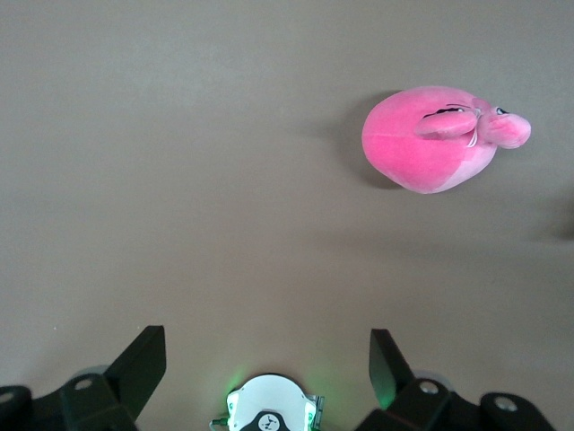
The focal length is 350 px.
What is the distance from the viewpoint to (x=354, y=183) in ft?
1.91

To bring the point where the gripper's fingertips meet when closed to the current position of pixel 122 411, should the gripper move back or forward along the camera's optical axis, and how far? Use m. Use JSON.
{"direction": "back", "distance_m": 0.075}

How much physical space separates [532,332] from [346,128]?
0.51m

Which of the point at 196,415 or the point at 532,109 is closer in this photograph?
the point at 532,109

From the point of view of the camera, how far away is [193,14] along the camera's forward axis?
530 millimetres

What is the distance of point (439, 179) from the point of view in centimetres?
45.9

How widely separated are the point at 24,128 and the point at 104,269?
0.922ft

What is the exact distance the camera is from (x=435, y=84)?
0.53 m

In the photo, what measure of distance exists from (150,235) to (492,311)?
63.9cm

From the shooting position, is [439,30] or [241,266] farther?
[241,266]

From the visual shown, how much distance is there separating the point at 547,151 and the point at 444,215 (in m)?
0.18

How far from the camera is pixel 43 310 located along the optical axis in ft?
2.28

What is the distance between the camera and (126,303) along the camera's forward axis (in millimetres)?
677

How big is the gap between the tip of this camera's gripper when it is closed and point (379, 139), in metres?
0.39

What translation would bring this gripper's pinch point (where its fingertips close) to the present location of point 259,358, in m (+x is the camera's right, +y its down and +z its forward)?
(-0.050, 0.215, 0.526)

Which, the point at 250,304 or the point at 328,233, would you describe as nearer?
the point at 328,233

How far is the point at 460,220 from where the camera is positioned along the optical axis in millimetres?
588

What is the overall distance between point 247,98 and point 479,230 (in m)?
0.45

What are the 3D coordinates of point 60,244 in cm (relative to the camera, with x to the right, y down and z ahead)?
(-43.4, 4.8, 65.2)

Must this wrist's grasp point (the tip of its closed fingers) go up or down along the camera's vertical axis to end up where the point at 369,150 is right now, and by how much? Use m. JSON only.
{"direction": "up", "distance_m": 0.162}

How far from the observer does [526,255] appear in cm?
59.5

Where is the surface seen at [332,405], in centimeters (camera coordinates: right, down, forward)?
(8.7, 38.1, 70.8)

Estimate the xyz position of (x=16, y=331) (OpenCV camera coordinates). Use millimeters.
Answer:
(-565, 232, 713)

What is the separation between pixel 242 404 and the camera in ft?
2.32

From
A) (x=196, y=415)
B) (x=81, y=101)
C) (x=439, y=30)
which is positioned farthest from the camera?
(x=196, y=415)

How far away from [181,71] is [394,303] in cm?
54.0

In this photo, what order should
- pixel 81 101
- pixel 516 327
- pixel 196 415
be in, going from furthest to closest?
pixel 196 415
pixel 516 327
pixel 81 101
